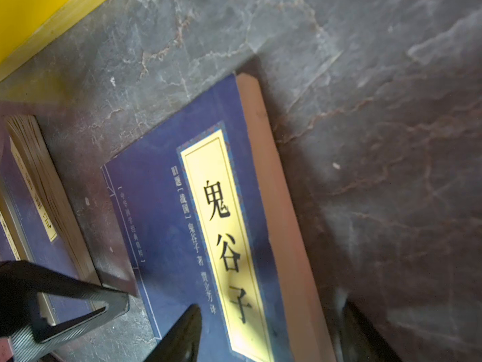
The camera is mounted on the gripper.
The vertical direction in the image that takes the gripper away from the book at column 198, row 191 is down.
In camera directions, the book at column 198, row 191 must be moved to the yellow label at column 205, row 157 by 5mm right, 13mm up and 6mm back.
